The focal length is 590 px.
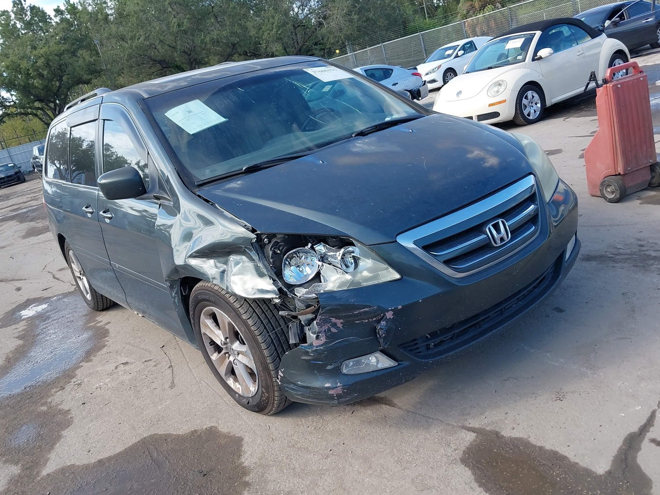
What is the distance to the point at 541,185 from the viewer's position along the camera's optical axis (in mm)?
3237

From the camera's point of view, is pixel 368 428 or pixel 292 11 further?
pixel 292 11

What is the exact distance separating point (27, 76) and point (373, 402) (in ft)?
159

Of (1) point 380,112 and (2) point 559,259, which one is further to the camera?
(1) point 380,112

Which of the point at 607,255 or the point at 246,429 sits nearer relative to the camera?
the point at 246,429

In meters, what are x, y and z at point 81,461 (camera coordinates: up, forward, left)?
(-1.22, 3.42, 1.42)

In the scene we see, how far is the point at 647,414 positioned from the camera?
2637 millimetres

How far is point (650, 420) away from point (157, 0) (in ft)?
138

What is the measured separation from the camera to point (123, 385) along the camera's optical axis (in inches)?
167

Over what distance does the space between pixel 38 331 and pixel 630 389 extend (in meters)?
5.29

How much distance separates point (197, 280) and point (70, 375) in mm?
1962

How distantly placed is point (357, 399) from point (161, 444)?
129 cm

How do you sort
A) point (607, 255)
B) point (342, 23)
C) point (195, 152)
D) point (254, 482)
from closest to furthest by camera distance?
point (254, 482)
point (195, 152)
point (607, 255)
point (342, 23)

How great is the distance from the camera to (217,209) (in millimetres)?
3086

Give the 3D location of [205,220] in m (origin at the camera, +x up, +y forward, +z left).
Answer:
(0.14, 3.12, 0.65)

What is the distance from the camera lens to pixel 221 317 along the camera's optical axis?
324 centimetres

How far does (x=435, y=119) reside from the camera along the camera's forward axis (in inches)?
154

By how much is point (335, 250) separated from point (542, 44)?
28.9 feet

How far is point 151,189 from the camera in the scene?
355 centimetres

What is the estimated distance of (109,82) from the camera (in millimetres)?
46205

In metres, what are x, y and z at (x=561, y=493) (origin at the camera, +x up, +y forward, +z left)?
(-0.96, 2.33, -0.91)

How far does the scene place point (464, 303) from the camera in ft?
9.05

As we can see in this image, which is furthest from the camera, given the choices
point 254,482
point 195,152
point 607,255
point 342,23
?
point 342,23
